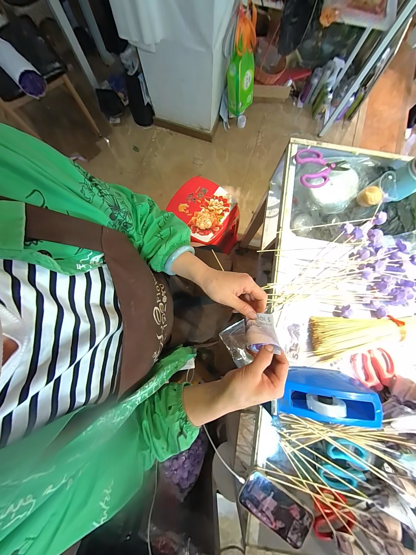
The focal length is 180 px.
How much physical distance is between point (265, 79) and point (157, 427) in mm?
1995

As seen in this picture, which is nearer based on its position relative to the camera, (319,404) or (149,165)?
(319,404)

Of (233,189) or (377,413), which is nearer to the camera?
(377,413)

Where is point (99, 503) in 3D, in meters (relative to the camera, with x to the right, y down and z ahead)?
(-0.140, 0.290, 0.236)

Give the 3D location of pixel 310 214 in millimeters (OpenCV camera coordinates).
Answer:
(355, -219, 640)

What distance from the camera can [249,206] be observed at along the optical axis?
1.27 metres

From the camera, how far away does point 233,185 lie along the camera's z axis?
1.38 metres

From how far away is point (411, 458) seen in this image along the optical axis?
1.066 feet

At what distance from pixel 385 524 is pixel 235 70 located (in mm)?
1893

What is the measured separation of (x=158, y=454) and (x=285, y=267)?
45.5 cm

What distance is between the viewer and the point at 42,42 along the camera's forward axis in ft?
3.10

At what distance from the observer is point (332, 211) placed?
1.840 feet

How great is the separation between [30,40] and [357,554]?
2.14 m

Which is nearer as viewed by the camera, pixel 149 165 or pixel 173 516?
pixel 173 516

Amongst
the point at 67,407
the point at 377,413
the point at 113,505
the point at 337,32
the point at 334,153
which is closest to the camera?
the point at 67,407

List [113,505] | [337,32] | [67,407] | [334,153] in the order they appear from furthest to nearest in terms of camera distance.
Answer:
[337,32] → [334,153] → [113,505] → [67,407]

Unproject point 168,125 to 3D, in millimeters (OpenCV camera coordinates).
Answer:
(-287, -1098, 1333)

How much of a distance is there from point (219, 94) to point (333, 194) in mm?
1192

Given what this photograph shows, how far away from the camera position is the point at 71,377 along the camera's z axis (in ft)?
0.63

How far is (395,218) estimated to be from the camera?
1.663 ft

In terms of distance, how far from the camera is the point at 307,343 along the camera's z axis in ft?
1.45

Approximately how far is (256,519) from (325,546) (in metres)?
0.16

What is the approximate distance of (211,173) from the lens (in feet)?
4.56
